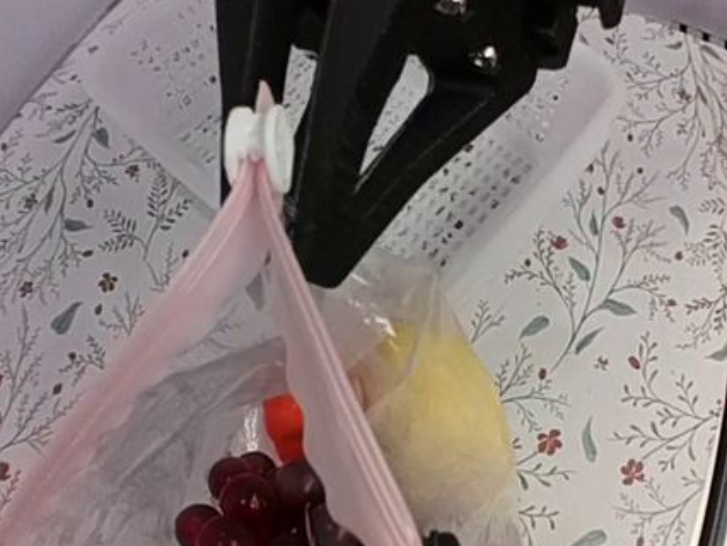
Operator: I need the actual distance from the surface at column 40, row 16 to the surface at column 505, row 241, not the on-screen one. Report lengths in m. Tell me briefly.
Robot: About 0.549 m.
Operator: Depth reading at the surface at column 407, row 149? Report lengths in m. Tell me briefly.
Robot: Roughly 0.134 m from the viewpoint.
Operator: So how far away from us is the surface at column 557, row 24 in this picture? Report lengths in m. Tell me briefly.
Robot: 0.129 m from the camera.
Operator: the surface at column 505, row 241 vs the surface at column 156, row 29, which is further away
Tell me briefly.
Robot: Looks like the surface at column 156, row 29.
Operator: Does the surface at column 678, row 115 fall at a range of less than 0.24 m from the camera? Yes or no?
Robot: no
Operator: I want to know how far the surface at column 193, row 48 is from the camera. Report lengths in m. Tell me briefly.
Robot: Roughly 0.465 m from the viewpoint.
